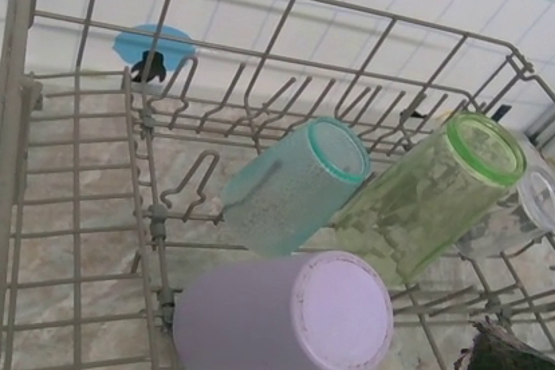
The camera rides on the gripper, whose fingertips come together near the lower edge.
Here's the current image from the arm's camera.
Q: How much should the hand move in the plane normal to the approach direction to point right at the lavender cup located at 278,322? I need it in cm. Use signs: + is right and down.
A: 3.1, 10.3
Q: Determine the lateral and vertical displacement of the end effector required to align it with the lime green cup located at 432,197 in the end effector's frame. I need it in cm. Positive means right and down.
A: 15.6, 10.9
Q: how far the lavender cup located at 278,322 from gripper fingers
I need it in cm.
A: 16.3
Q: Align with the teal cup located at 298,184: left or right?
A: right
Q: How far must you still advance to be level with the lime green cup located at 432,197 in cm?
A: 25.4
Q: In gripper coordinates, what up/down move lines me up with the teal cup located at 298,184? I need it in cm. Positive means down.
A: 9.6
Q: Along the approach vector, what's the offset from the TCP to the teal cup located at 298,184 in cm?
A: 24.9
